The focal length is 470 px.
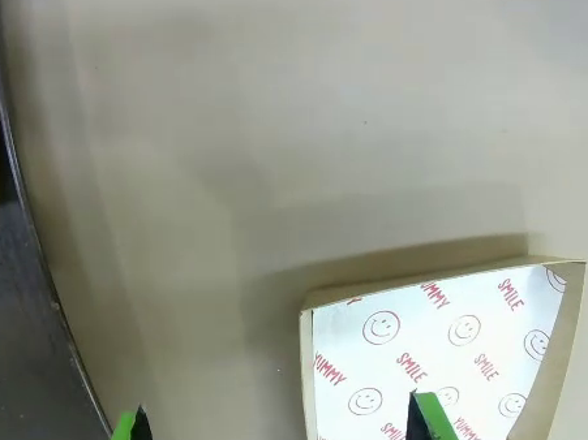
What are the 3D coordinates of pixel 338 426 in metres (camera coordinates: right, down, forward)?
(0.023, 0.107, 0.228)

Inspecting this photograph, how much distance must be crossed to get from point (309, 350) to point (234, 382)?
0.156 feet

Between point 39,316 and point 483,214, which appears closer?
point 39,316

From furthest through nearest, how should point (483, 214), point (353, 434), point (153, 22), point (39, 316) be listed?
1. point (353, 434)
2. point (483, 214)
3. point (39, 316)
4. point (153, 22)

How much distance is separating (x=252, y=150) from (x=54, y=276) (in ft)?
0.328

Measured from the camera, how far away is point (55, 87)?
16.3 centimetres

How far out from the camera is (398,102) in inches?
7.29

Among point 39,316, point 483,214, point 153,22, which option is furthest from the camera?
point 483,214

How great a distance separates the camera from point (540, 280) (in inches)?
8.12

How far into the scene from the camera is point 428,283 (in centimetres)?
20.2

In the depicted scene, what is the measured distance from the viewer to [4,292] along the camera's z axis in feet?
0.580

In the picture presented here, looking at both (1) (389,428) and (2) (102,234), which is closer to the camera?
(2) (102,234)

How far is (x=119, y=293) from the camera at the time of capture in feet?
0.626

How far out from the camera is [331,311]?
206 millimetres

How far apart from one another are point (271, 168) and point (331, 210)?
30 millimetres

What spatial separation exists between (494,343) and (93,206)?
203 mm

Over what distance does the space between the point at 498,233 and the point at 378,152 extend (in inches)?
2.89

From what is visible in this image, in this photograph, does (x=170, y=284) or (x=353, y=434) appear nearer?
(x=170, y=284)

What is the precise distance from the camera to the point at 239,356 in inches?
8.18

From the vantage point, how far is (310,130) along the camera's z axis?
184 millimetres

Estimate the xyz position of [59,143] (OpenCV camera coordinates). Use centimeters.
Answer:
(-9.2, -3.1, 16.9)

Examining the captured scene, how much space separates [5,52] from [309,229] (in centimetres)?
14.5

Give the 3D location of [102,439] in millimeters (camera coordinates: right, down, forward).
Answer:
(-97, 109, 207)
